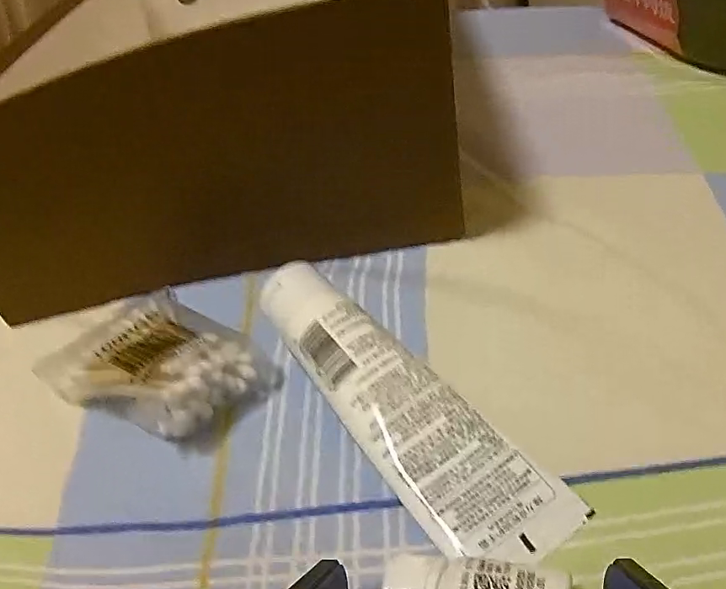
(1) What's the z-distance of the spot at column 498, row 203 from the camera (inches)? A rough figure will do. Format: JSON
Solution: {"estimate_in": 11}
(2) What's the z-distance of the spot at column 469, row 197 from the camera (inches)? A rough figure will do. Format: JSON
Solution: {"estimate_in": 12}
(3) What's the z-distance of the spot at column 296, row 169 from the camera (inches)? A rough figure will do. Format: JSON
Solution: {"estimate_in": 10}
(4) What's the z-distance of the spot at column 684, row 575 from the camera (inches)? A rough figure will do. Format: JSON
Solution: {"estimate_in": 6}
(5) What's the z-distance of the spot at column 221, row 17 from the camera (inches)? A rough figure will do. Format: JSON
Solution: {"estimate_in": 20}
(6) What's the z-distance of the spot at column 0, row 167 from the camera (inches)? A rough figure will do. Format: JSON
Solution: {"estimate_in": 9}
